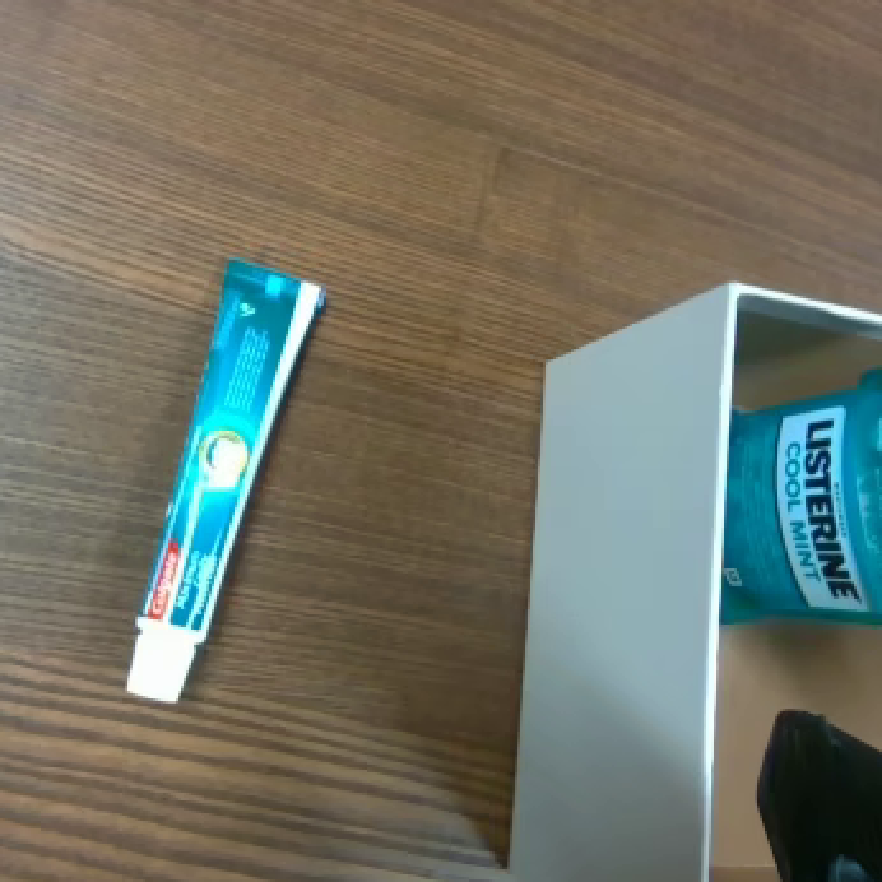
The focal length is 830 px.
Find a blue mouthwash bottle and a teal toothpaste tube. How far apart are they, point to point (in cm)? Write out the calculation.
Blue mouthwash bottle: pixel (880, 521), depth ≈ 21.0 cm
Teal toothpaste tube: pixel (268, 302), depth ≈ 27.7 cm
Gap across the image ≈ 17.8 cm
Depth gap = 27.7 − 21.0 = 6.7 cm
Distance = √(gap across the image² + depth gap²) = √(17.8² + 6.7²) = 19.0 cm
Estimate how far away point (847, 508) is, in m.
0.220
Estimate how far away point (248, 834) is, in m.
0.264
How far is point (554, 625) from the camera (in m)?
0.279
